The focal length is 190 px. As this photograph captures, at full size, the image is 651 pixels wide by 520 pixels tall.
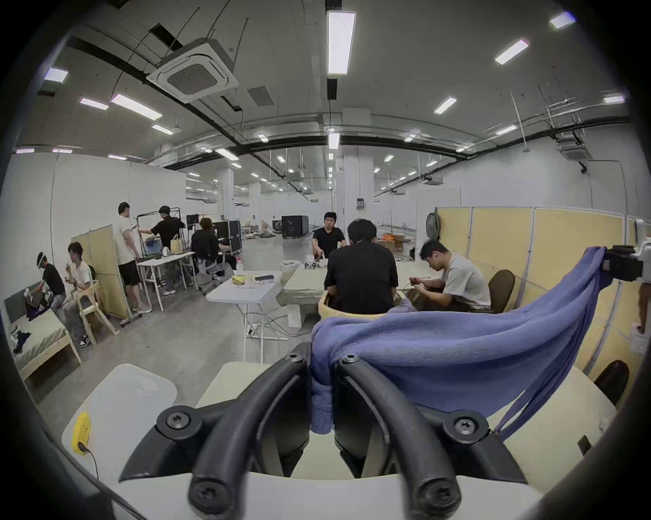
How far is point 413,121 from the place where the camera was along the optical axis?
5.459m

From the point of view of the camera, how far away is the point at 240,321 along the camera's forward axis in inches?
86.39

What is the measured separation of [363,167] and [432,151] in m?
2.508

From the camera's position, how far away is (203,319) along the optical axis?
2161 mm

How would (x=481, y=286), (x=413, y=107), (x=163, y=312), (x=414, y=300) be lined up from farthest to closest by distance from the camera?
(x=413, y=107) → (x=163, y=312) → (x=414, y=300) → (x=481, y=286)

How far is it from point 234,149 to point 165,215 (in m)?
3.486

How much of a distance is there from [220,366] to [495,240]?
2972 millimetres

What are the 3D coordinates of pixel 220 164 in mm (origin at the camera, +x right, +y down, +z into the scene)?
(-3803, -3518, 5728)

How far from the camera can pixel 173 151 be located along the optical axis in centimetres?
493.2

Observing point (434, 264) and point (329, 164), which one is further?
point (329, 164)

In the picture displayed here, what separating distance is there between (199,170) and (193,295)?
5.305 metres

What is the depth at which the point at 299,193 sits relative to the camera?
23.023ft

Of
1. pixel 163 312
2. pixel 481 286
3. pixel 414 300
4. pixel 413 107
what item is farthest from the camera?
pixel 413 107

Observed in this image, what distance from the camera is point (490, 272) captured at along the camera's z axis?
5.302 ft

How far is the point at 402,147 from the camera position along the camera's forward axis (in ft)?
16.937

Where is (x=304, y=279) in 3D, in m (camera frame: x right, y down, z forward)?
(-0.236, 0.209, 2.190)

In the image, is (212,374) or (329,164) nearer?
(212,374)

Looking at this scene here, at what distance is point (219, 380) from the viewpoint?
0.702 metres

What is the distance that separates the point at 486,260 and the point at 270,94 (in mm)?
6565

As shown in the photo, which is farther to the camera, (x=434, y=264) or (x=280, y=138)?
(x=280, y=138)

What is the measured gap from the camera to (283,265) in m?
3.427

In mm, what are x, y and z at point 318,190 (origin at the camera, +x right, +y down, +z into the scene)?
(-278, -2676, 6919)

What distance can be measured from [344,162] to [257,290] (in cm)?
581.1
